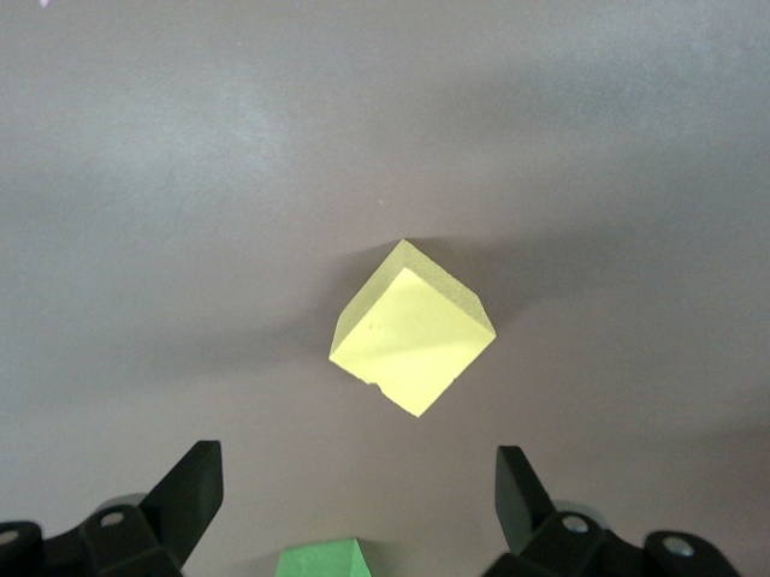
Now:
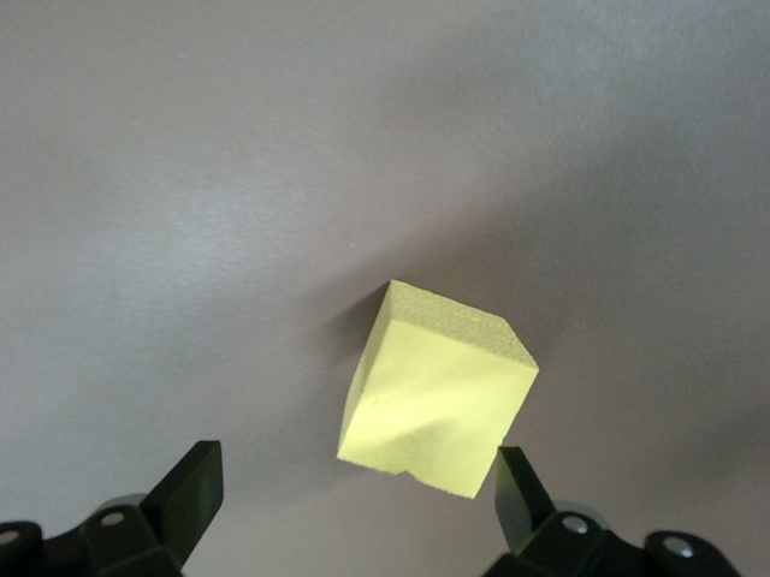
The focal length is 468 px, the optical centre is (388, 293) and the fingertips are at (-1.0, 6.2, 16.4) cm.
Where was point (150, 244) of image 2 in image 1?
[215, 147]
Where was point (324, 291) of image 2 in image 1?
[346, 230]
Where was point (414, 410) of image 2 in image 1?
[397, 340]
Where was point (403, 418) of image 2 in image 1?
[387, 343]
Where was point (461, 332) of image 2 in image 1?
[448, 293]
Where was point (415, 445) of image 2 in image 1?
[388, 366]
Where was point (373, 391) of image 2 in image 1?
[372, 317]
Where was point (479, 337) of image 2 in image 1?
[460, 301]
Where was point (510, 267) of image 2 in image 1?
[495, 258]
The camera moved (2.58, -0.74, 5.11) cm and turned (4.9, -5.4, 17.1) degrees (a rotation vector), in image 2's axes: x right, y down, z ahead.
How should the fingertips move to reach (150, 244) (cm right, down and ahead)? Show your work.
Match in image 1: (215, 147)
Lens distortion: small
Without the rotation = (215, 147) rotated by (-4.9, 5.4, -17.1) degrees = (238, 241)
Shift in x = 238 - 150 = 88 px
Pixels from centre = 238 - 388 = -150 px
Depth = (focal length × move right - pixels from centre × move ahead) / shift = (468 × 2.58 - (-150) × 5.11) / 88 = (1207.44 - (-766.5)) / 88 = 1973.94 / 88 = 22.4 cm
Right of the camera = (x - centre x) × depth / focal length = (150 - 388) × 22.4 / 468 = -11.4 cm
Down from the camera = (y - centre y) × depth / focal length = (244 - 293) × 22.4 / 468 = -2.3 cm
From the fingertips = (right, down, depth) - fingertips = (-11.4, -2.3, 22.4) - (-1.0, 6.2, 16.4) = (-10.4, -8.5, 6.0) cm
Between the fingers? no
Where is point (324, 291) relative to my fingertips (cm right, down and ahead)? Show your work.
Match in image 1: (346, 230)
Lens distortion: small
Without the rotation = (346, 230) rotated by (-4.9, 5.4, -17.1) degrees = (379, 278)
Shift in x = 379 - 324 = 55 px
Pixels from centre = 379 - 388 = -9 px
Depth = (focal length × move right - pixels from centre × move ahead) / shift = (468 × 2.58 - (-9) × 5.11) / 55 = (1207.44 - (-45.99)) / 55 = 1253.43 / 55 = 22.8 cm
Right of the camera = (x - centre x) × depth / focal length = (324 - 388) × 22.8 / 468 = -3.1 cm
Down from the camera = (y - centre y) × depth / focal length = (291 - 293) × 22.8 / 468 = -0.1 cm
From the fingertips = (right, down, depth) - fingertips = (-3.1, -0.1, 22.8) - (-1.0, 6.2, 16.4) = (-2.1, -6.3, 6.4) cm
Between the fingers? no
